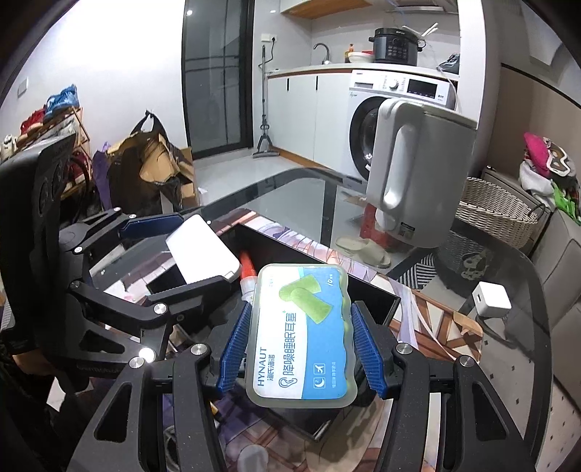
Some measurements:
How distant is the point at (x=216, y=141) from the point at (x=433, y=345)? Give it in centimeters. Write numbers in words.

Two hundred twenty-nine centimetres

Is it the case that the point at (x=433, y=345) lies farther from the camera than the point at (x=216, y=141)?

No

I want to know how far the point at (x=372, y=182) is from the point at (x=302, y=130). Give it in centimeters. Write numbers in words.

One hundred sixty-six centimetres

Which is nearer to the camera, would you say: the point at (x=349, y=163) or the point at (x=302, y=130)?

The point at (x=349, y=163)

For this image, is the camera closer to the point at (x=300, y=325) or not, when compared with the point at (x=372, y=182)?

Yes

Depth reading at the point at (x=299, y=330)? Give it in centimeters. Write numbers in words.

Ten centimetres

